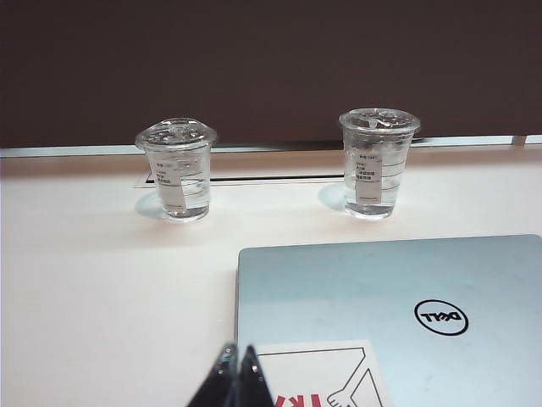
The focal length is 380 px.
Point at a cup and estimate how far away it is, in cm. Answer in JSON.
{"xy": [377, 135], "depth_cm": 44.1}
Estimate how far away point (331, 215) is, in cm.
51.1
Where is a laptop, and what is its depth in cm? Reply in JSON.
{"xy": [446, 309], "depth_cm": 32.0}
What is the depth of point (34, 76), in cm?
64.6
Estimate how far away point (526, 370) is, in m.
0.265
